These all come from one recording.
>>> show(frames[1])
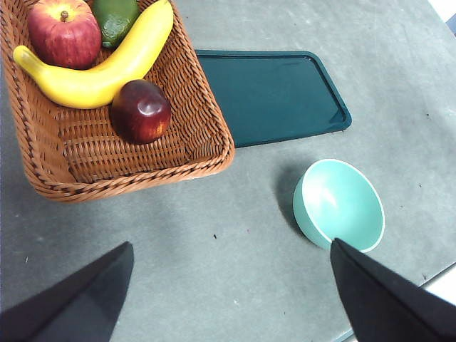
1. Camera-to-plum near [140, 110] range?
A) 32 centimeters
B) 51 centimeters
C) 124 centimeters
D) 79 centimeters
A
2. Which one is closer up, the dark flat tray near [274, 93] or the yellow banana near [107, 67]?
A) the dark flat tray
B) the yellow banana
B
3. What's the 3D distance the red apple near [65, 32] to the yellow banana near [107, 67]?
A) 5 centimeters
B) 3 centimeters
A
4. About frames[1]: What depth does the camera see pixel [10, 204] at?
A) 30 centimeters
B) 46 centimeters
A
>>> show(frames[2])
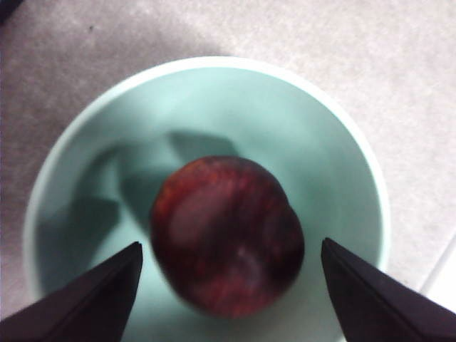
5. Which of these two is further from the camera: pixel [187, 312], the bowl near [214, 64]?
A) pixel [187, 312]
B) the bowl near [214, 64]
A
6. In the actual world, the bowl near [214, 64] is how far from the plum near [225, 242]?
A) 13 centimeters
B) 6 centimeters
B
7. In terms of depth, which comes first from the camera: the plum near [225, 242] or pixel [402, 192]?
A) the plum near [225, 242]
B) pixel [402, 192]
A
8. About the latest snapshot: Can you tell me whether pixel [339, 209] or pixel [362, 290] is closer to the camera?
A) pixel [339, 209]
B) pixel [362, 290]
B
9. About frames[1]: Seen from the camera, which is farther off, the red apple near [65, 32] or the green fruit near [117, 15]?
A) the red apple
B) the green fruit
B
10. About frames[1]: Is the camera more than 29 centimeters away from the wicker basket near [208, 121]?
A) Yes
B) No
A
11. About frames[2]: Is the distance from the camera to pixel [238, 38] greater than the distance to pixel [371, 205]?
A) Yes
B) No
A
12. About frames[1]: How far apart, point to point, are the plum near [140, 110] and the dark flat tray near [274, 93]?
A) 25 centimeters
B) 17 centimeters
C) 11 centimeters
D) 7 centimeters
A
